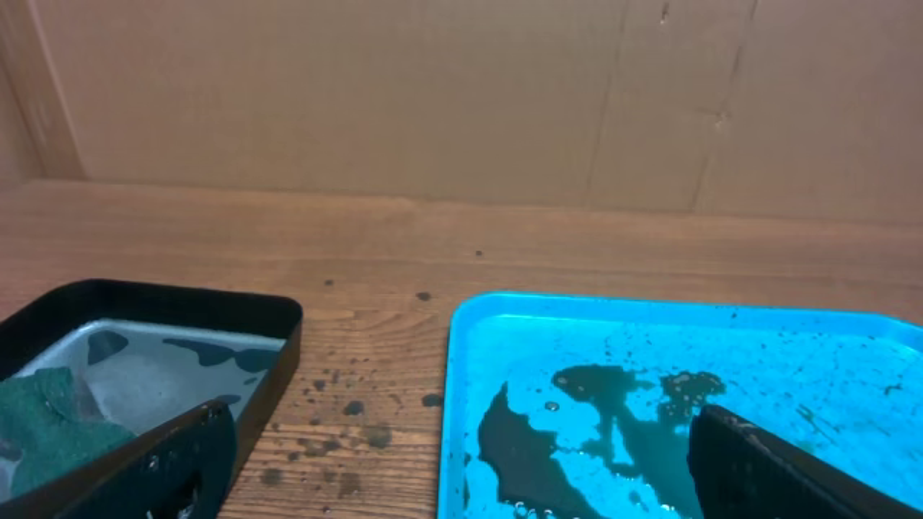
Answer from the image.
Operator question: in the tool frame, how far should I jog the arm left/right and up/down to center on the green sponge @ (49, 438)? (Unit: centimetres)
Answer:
21.3 centimetres left, then 11.6 centimetres down
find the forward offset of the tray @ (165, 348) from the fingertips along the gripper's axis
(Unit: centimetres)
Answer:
20.3 centimetres
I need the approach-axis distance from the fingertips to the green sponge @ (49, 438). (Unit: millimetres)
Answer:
104 millimetres
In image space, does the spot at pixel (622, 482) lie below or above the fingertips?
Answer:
below
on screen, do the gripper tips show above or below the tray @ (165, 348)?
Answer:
below
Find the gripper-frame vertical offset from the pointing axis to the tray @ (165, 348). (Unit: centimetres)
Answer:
13.3 centimetres down
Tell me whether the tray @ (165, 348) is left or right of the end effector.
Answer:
left
